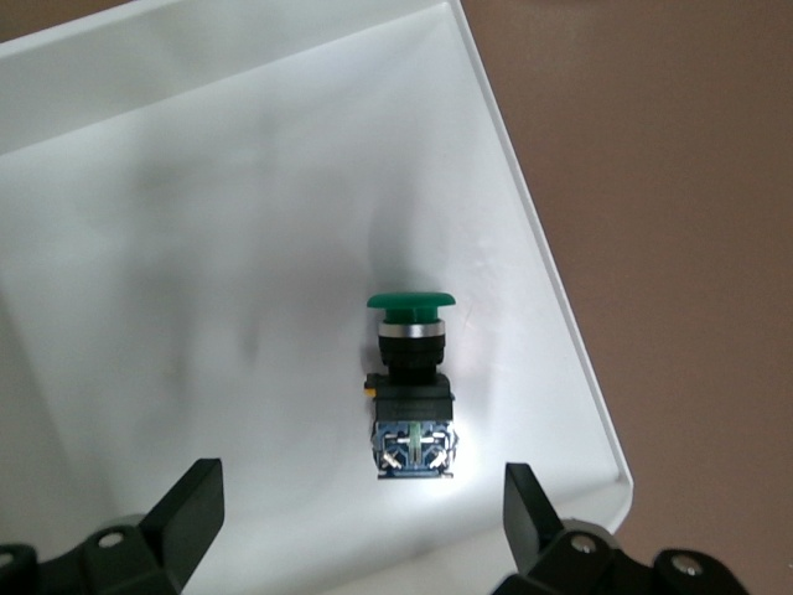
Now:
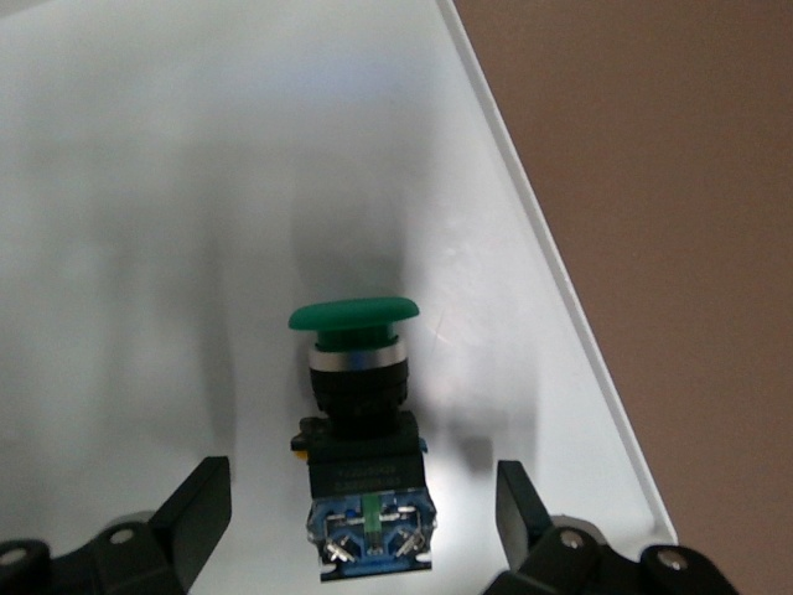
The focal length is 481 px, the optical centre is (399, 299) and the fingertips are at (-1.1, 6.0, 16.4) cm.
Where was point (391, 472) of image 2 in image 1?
[430, 408]
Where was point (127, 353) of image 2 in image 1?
[253, 320]
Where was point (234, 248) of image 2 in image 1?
[328, 251]
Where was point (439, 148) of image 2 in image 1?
[475, 189]
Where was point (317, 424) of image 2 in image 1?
[379, 377]
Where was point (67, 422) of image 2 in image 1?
[211, 367]
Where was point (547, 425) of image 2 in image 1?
[540, 394]
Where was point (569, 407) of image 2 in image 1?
[558, 382]
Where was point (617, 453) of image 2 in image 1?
[593, 419]
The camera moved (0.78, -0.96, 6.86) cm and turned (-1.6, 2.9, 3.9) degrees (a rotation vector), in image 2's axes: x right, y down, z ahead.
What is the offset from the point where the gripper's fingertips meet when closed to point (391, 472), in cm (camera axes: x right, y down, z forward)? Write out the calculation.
Match in image 1: (430, 408)
Lens distortion: small
Without the rotation = (430, 408) rotated by (1.6, -2.9, -3.9) degrees = (412, 392)
Shift in y = 392 - 472 = -80 px
Pixels from centre = 392 - 299 = 93 px
Depth = (focal length * move down - pixels from centre * move ahead) / shift = (481 * (-0.96) - 93 * 6.86) / (-80) = (-461.76 - 637.98) / (-80) = -1099.74 / (-80) = 13.7 cm
Right of the camera = (x - centre x) * depth / focal length = (391 - 399) * 13.7 / 481 = -0.2 cm
Down from the camera = (y - centre y) * depth / focal length = (472 - 299) * 13.7 / 481 = 4.9 cm
From the fingertips = (right, down, depth) - fingertips = (-0.2, 4.9, 13.7) - (-1.1, 6.0, 16.4) = (0.9, -1.1, -2.7) cm
Is that point where the fingertips would close? maybe
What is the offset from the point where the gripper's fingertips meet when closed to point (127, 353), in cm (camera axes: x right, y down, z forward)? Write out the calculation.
Match in image 1: (253, 320)
Lens distortion: small
Without the rotation = (253, 320) rotated by (1.6, -2.9, -3.9) degrees = (228, 318)
Shift in x = 228 - 127 = 101 px
Pixels from centre = 228 - 399 = -171 px
Depth = (focal length * move right - pixels from centre * move ahead) / shift = (481 * 0.78 - (-171) * 6.86) / 101 = (375.18 - (-1173.06)) / 101 = 1548.24 / 101 = 15.3 cm
Right of the camera = (x - centre x) * depth / focal length = (127 - 399) * 15.3 / 481 = -8.7 cm
Down from the camera = (y - centre y) * depth / focal length = (353 - 299) * 15.3 / 481 = 1.7 cm
From the fingertips = (right, down, depth) - fingertips = (-8.7, 1.7, 15.3) - (-1.1, 6.0, 16.4) = (-7.6, -4.3, -1.1) cm
Is that point where the fingertips would close? no
